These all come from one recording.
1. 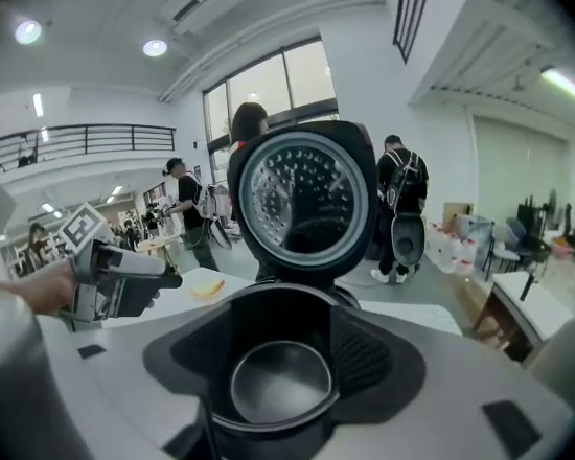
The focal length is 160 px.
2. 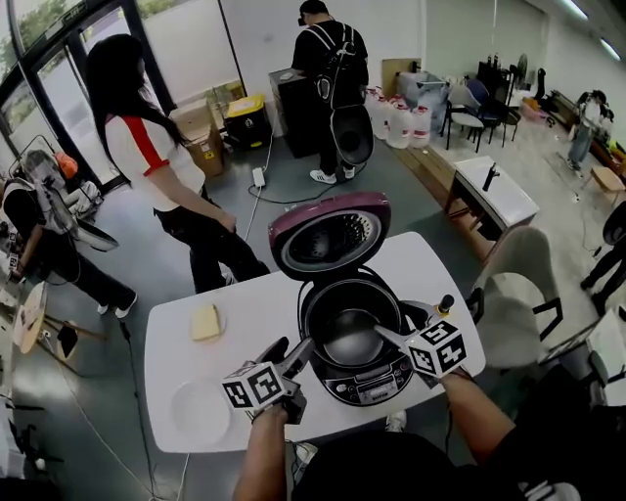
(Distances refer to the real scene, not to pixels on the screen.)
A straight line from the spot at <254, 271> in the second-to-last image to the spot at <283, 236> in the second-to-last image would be 2.39 m long.
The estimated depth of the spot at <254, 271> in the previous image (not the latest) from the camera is 2.53 m.
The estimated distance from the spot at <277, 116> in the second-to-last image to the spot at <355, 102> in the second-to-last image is 1.63 m.
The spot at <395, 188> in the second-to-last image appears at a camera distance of 1.18 m.
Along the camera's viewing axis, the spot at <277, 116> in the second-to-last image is 2.98 m out.
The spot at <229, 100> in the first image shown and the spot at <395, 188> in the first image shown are 4.45 m apart.
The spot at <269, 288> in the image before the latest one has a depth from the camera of 0.28 m.
